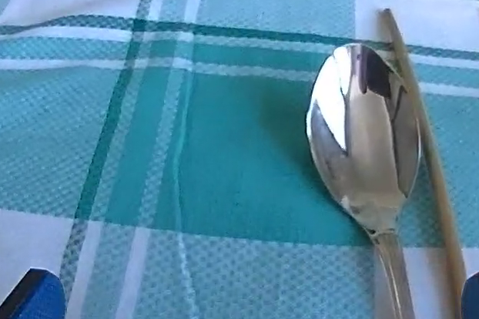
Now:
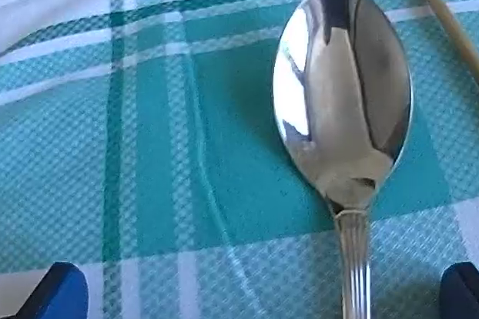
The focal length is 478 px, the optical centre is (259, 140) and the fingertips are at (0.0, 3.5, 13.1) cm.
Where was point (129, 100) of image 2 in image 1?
[131, 96]
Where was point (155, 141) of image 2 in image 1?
[143, 134]
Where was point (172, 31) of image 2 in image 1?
[181, 49]
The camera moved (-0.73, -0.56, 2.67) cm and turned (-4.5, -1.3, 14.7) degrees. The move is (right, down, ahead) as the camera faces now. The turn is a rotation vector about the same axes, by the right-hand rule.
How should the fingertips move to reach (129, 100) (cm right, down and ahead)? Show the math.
Match in image 1: (131, 96)
Lens distortion: too large to triangulate
Depth by eye: about 15.5 cm
Right of the camera = (x - centre x) * depth / focal length = (129 - 259) * 15.5 / 478 = -4.2 cm
Down from the camera = (y - centre y) * depth / focal length = (100 - 140) * 15.5 / 478 = -1.3 cm
From the fingertips = (right, down, depth) - fingertips = (-4.2, -1.3, 15.5) - (0.0, 3.5, 13.1) = (-4.2, -4.8, 2.4) cm
Is that point where the fingertips would close? no
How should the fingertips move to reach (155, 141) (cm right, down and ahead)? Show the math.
Match in image 1: (143, 134)
Lens distortion: small
Without the rotation = (143, 134) rotated by (4.5, 1.3, -14.7) degrees = (152, 125)
Disparity in y = 125 - 141 = -16 px
Pixels from centre = 125 - 140 = -15 px
Depth = (focal length * move down - pixels from centre * move ahead) / disparity = (478 * (-0.56) - (-15) * 2.67) / (-16) = (-267.68 - (-40.05)) / (-16) = -227.63 / (-16) = 14.2 cm
Right of the camera = (x - centre x) * depth / focal length = (155 - 259) * 14.2 / 478 = -3.1 cm
Down from the camera = (y - centre y) * depth / focal length = (141 - 140) * 14.2 / 478 = 0.0 cm
From the fingertips = (right, down, depth) - fingertips = (-3.1, 0.0, 14.2) - (0.0, 3.5, 13.1) = (-3.1, -3.5, 1.1) cm
Is that point where the fingertips would close? no
